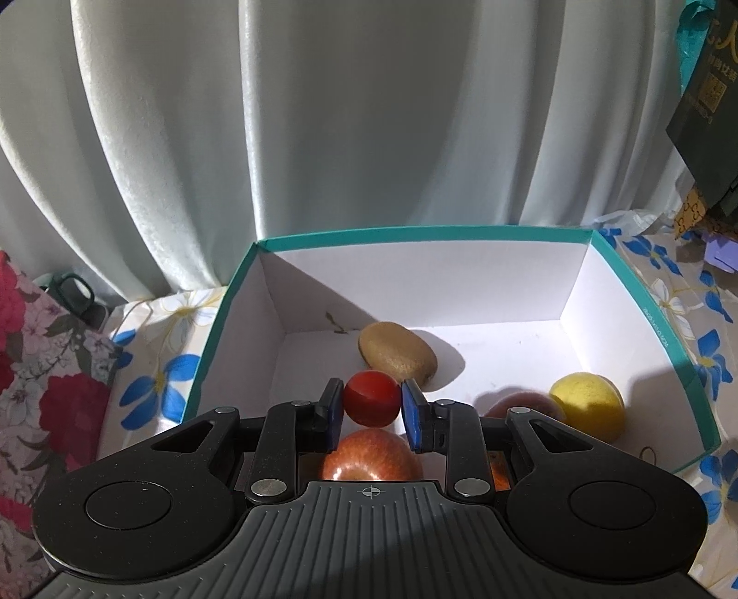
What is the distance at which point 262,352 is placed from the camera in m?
0.270

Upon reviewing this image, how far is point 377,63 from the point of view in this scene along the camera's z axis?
26.2cm

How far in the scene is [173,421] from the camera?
260 mm

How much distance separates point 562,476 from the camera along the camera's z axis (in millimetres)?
58

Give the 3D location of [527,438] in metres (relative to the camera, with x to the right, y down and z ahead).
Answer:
(0.039, 0.033, 0.074)

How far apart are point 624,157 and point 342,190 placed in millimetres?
411

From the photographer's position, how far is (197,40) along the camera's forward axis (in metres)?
0.202

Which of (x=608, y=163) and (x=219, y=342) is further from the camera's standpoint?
(x=608, y=163)

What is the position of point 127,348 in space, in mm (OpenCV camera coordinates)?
(-279, 52, 326)

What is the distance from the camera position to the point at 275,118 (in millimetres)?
261

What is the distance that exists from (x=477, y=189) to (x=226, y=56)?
31.7cm

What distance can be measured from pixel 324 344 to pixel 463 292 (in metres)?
0.133

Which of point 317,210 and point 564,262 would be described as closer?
point 564,262

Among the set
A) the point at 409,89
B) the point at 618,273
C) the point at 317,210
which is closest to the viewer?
the point at 618,273

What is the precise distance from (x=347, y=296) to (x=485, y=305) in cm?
12.5

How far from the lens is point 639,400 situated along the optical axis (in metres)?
0.188

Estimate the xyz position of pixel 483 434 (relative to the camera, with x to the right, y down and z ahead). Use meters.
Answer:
(0.030, 0.035, 0.083)

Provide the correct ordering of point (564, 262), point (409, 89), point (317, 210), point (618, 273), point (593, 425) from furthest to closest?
point (317, 210), point (409, 89), point (564, 262), point (618, 273), point (593, 425)

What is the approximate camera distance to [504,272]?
27.4 cm

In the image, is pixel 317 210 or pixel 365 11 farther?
pixel 317 210

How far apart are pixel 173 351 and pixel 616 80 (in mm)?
609

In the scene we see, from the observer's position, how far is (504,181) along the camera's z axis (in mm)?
387

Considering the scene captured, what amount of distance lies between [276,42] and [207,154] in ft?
0.402
